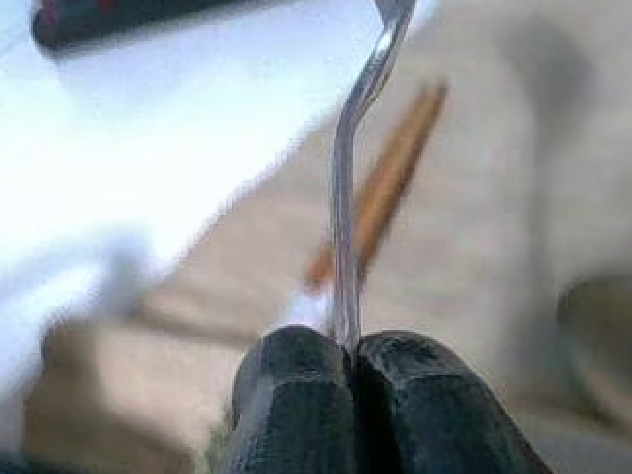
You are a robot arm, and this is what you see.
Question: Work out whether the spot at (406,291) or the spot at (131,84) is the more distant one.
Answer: the spot at (131,84)

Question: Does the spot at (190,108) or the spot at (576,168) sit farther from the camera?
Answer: the spot at (190,108)

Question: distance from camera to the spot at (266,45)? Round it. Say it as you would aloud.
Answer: forty centimetres

